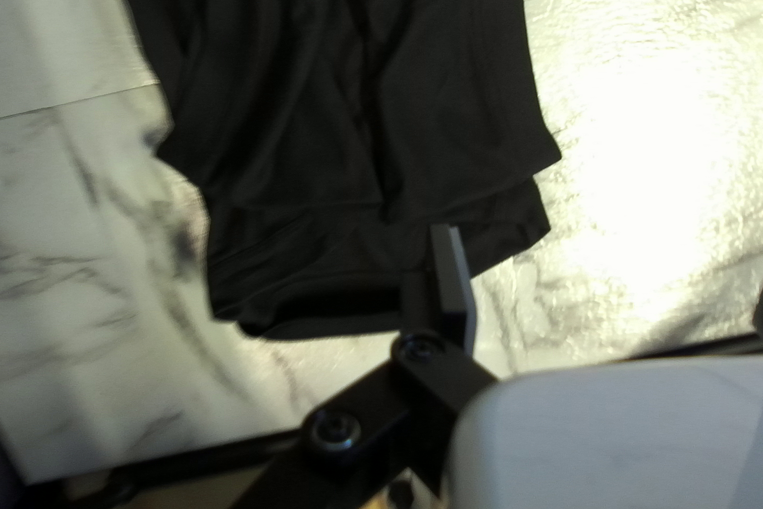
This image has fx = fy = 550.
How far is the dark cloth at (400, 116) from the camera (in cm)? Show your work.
Physical size ≈ 26.5 cm
Edge pixels: (169, 163), (535, 90)
Size in the image = √((535 - 169)² + (163 - 90)²) = 373 px
Depth = focal length · physical size / size in the image = 550 · 26.5 / 373 = 39.1 cm
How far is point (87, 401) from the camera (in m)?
0.473
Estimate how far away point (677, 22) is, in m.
0.387
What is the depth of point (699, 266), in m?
0.456
